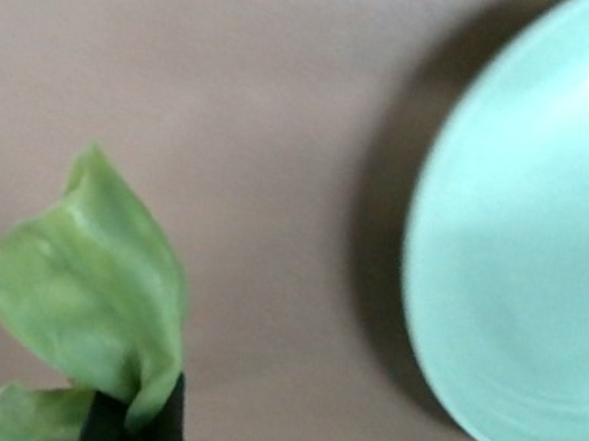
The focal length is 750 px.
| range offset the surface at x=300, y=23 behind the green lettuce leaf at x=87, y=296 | 11.6 cm |
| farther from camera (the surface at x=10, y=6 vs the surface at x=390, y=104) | the surface at x=390, y=104 |
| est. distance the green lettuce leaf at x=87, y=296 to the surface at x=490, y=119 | 17.2 cm |
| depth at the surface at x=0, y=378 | 26.0 cm |
